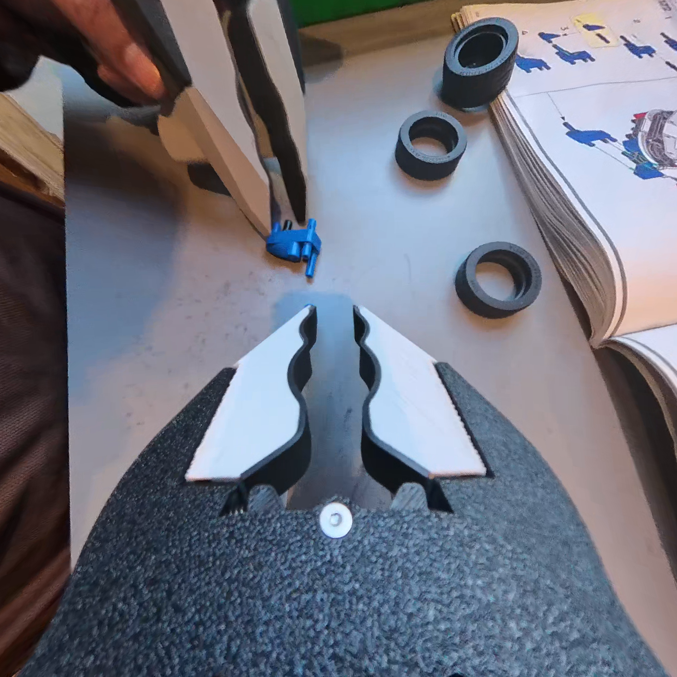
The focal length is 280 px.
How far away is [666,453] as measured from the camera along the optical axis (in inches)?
5.78

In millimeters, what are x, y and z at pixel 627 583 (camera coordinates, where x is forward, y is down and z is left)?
(133, 115, -135)

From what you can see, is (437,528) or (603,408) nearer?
(437,528)

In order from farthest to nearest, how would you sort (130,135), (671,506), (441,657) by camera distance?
1. (130,135)
2. (671,506)
3. (441,657)

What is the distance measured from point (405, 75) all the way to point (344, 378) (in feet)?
0.75

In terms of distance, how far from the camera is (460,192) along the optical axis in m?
0.18

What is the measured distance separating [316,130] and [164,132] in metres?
0.10

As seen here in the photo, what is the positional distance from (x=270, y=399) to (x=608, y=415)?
179 millimetres

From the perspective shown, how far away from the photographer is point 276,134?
0.15 m

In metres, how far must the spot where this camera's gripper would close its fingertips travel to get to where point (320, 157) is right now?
0.12

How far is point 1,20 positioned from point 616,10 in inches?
15.61

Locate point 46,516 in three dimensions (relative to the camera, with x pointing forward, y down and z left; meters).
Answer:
(0.139, 0.087, 0.143)

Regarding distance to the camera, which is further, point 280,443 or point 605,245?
point 605,245

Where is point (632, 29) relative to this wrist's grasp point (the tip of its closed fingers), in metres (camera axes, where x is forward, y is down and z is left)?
(0.057, -0.215, -0.218)

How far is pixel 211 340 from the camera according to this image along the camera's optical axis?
0.16 meters

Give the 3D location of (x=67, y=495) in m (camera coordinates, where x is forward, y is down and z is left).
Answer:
(0.147, 0.081, 0.140)

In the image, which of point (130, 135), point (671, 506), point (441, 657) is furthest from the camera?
point (130, 135)

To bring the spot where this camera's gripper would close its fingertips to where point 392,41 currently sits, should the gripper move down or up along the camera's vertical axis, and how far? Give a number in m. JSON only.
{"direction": "up", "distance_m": 0.214}

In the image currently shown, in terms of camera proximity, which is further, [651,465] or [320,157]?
[320,157]

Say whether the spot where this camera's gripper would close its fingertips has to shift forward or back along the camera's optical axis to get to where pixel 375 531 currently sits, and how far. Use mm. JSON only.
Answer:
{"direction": "back", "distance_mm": 103}

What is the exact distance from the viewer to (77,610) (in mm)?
44

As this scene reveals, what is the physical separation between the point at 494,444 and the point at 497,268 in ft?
0.45

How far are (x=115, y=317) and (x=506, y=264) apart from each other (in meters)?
0.23

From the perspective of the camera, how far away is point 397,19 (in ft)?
0.73

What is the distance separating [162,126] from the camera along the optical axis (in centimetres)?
14.6

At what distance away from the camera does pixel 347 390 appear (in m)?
0.15

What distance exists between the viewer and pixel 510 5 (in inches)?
8.28
